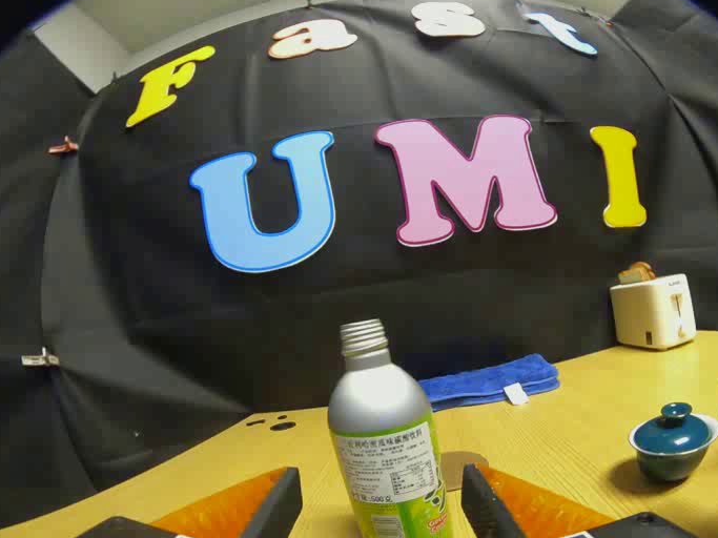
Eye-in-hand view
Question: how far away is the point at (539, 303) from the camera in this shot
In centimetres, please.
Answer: 53

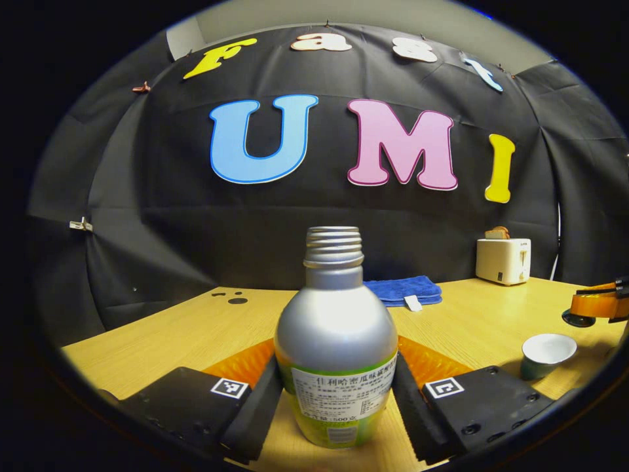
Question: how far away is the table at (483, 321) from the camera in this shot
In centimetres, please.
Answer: 23

